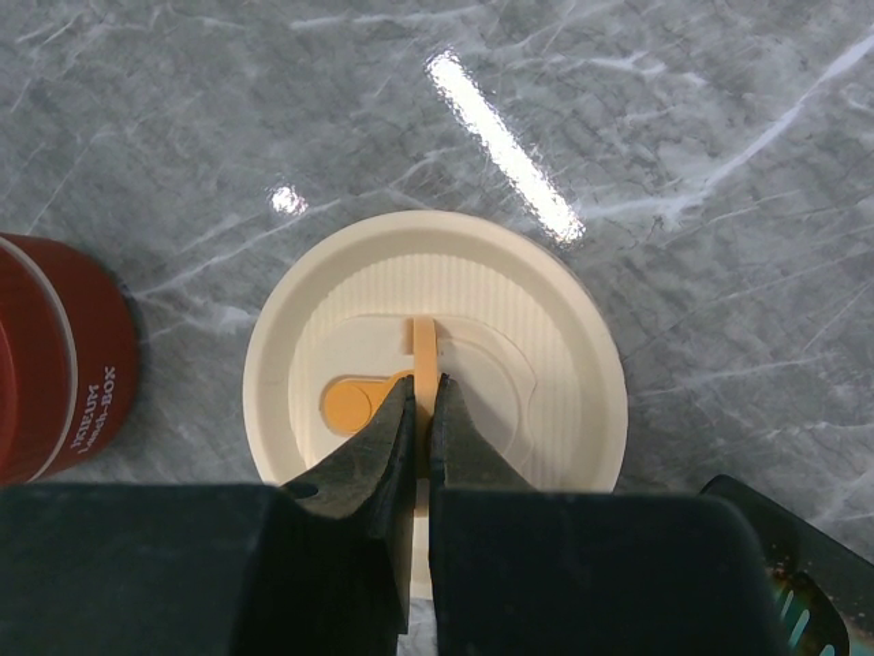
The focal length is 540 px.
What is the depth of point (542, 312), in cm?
15.2
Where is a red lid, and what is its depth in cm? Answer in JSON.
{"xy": [34, 358], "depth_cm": 20.1}
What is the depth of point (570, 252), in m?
0.21
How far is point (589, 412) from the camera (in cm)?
14.9
